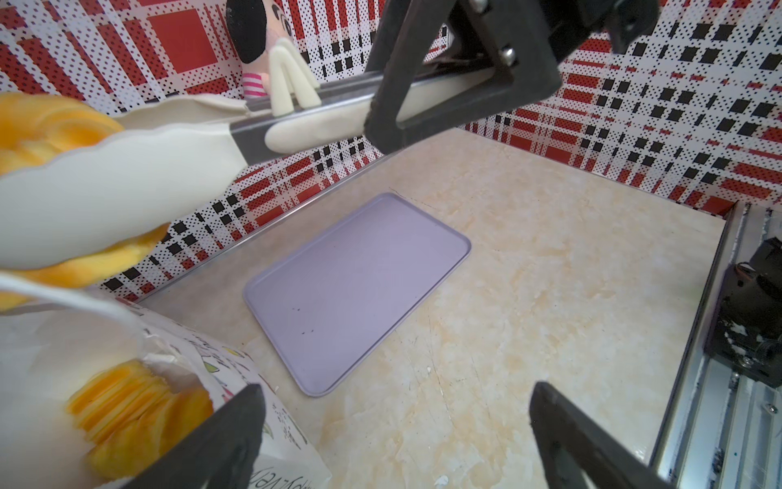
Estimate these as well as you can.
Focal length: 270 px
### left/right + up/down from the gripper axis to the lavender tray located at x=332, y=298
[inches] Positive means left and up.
(4.3, -8.4)

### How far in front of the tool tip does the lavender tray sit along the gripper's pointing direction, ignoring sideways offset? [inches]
12.9

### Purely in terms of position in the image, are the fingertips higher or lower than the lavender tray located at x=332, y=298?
lower

